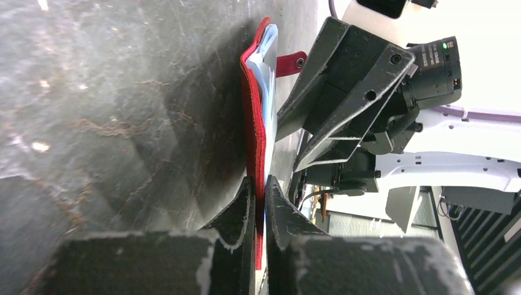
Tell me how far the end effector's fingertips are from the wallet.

about 15.1 cm

